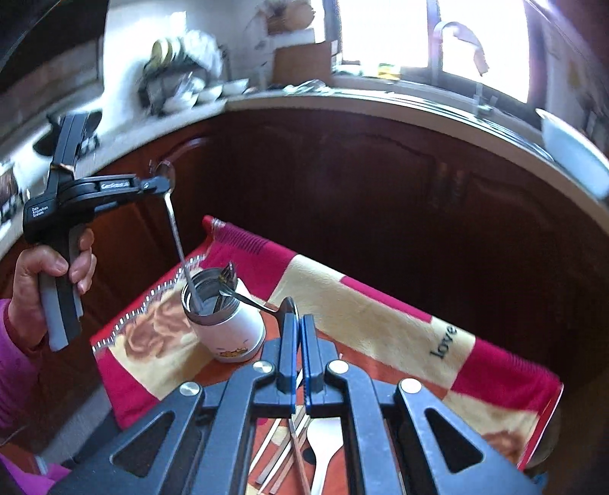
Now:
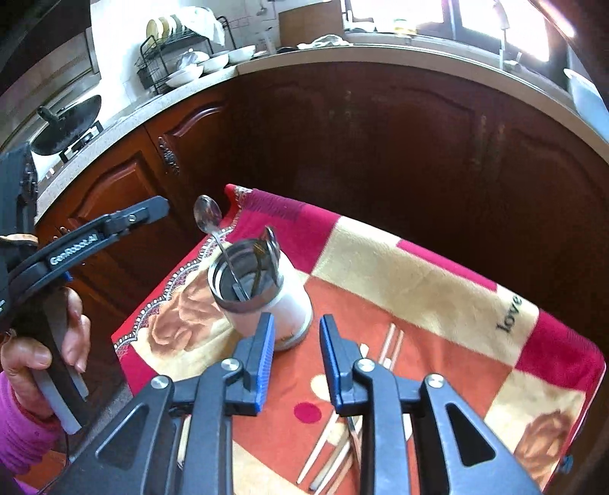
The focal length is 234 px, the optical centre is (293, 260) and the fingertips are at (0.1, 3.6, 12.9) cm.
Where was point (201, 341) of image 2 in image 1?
[171, 350]
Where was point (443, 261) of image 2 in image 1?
[380, 295]
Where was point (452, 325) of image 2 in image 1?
[387, 351]
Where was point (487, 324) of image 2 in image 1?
[421, 351]
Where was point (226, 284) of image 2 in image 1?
[194, 302]
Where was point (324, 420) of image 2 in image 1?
[270, 423]
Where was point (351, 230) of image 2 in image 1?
[303, 266]
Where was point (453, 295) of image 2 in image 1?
[388, 325]
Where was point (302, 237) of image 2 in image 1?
[261, 269]
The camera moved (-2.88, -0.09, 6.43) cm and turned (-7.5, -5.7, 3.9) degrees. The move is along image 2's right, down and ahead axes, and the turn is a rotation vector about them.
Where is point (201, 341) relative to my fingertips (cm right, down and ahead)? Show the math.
Same point in image 1: (171, 350)
Lens distortion: too large to triangulate
Depth by eye ≈ 32.7 cm
Right of the camera ≈ -14.4 cm
Down from the camera ≈ 12.6 cm
From the fingertips = (right, down, depth) − fingertips = (-14.4, 12.6, 32.7) − (0.1, 3.6, 12.9) = (-14.5, 9.0, 19.8) cm
Between the fingers? no
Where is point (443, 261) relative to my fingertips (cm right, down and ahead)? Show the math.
Same point in image 1: (380, 295)
Lens distortion: too large to triangulate
Depth by eye ≈ 26.6 cm
Right of the camera ≈ 20.0 cm
Down from the camera ≈ 0.0 cm
From the fingertips = (right, down, depth) − fingertips = (20.0, 0.0, 26.6) − (0.1, 3.6, 12.9) = (19.9, -3.6, 13.7) cm
Between the fingers? no
